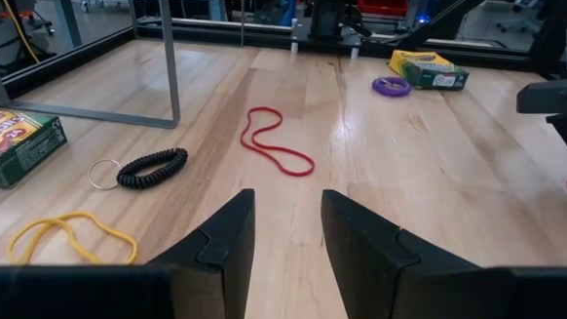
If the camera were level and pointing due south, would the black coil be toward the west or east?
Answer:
east
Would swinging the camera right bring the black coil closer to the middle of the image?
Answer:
no
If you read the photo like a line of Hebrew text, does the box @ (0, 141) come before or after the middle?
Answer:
after
